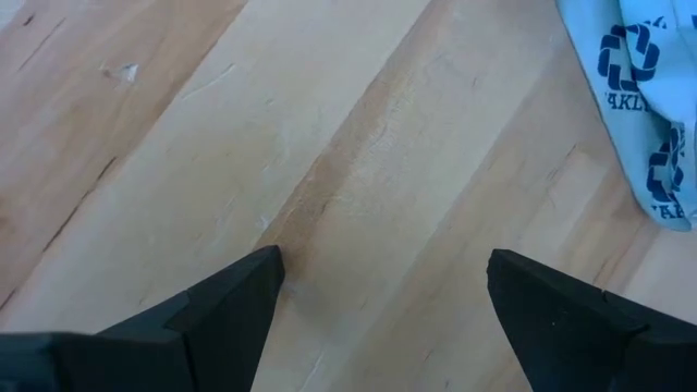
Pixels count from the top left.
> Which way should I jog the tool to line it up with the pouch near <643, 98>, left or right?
Right.
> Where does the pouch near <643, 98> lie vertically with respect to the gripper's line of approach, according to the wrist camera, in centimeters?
Up: 5 cm.
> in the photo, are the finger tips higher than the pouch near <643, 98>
No.
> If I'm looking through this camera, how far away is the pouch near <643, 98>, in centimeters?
About 13 cm.
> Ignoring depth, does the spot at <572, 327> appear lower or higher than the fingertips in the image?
Lower.
